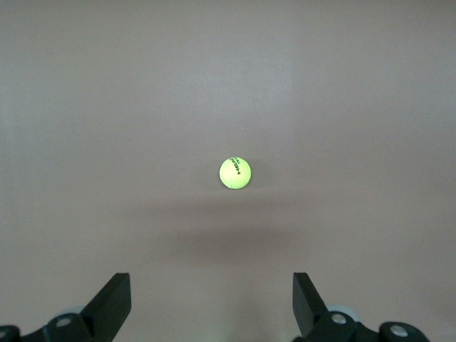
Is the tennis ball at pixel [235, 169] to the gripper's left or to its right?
In the photo, the tennis ball at pixel [235, 169] is found to the right of the gripper.
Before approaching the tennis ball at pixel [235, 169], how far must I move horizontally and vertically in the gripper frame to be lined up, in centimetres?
To line the gripper up with the tennis ball at pixel [235, 169] in its own frame, it should move 2.0 centimetres to the right and 3.7 centimetres up.
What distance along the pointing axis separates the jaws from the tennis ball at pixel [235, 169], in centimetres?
The forward offset of the tennis ball at pixel [235, 169] from the gripper's fingertips along the gripper's pointing direction is 39.7 centimetres.
